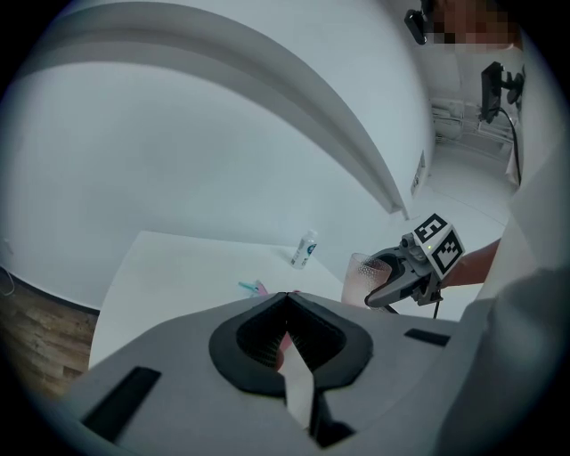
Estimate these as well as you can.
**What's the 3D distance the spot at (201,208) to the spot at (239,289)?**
about 13.7 inches

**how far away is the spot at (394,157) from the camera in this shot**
about 29.4 inches

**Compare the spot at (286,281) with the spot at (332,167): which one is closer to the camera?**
the spot at (286,281)

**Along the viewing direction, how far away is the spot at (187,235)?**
about 19.3 inches

